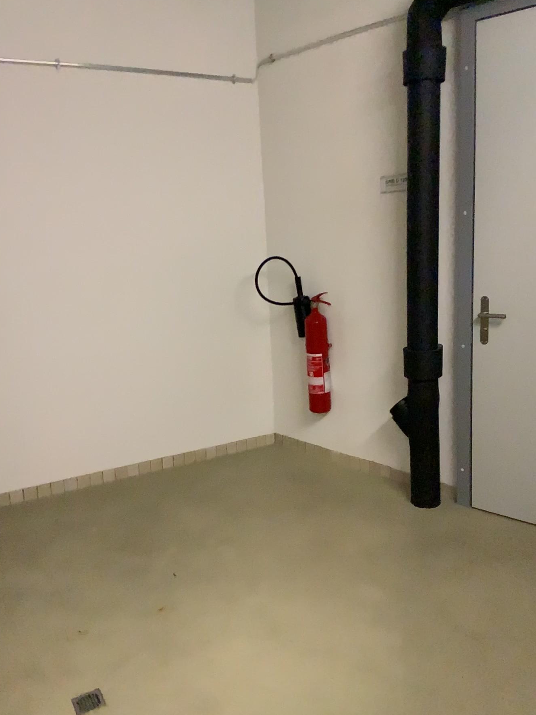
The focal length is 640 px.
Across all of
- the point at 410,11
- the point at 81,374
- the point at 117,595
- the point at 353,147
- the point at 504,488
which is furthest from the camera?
the point at 81,374

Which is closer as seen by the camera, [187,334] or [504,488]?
[504,488]

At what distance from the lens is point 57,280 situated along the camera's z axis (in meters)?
3.58

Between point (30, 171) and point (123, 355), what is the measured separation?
1.15m

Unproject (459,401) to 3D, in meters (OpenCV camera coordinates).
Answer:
(0.97, 0.22, 3.25)

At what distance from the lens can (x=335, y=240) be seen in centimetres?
373

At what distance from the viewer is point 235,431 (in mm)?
4312

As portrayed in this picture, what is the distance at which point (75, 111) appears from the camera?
349cm

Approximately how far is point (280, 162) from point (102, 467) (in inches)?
85.0

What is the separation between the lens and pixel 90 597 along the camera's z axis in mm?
2677

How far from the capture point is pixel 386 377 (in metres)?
3.66

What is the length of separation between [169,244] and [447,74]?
183 centimetres

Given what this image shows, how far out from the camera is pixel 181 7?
12.1 feet

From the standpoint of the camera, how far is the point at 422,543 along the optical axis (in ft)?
9.75

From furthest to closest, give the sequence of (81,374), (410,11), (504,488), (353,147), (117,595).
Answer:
(81,374) > (353,147) > (504,488) > (410,11) > (117,595)

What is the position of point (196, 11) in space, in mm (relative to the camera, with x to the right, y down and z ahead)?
(-421, -2031, 3720)

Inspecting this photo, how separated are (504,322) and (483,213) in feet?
1.70

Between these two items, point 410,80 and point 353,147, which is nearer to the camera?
point 410,80

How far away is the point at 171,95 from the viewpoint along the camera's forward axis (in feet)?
12.3

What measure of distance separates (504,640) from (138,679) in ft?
4.18

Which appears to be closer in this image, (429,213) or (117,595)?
(117,595)

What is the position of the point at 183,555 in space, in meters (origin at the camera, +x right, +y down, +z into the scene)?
(-0.39, 0.91, 2.99)

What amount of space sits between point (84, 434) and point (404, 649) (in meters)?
2.27
